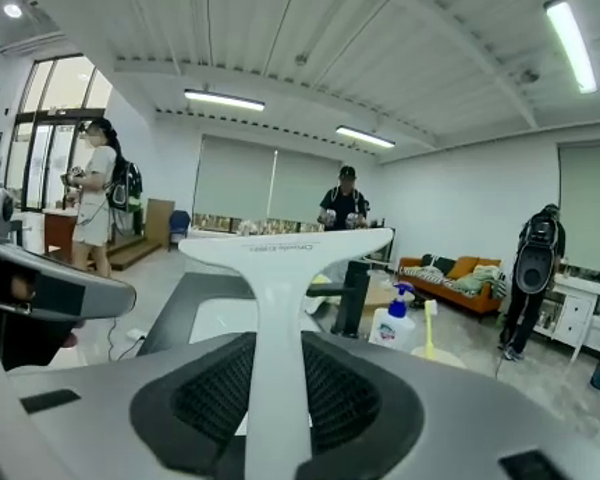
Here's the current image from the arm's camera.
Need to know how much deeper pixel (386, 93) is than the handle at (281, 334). The distance from the camera to pixel (386, 93) exceeds that to the handle at (281, 334) by 2.39 metres.
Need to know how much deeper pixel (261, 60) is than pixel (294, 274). The distance from the camera to pixel (261, 60) exceeds that to pixel (294, 274) by 1.93 metres.
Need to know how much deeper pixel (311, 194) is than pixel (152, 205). The distance from the camera to pixel (311, 194) exceeds that to pixel (152, 205) by 1.30 metres.
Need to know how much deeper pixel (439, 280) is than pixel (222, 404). The distance from the camera to pixel (439, 280) exceeds that to pixel (222, 404) by 2.78 metres.
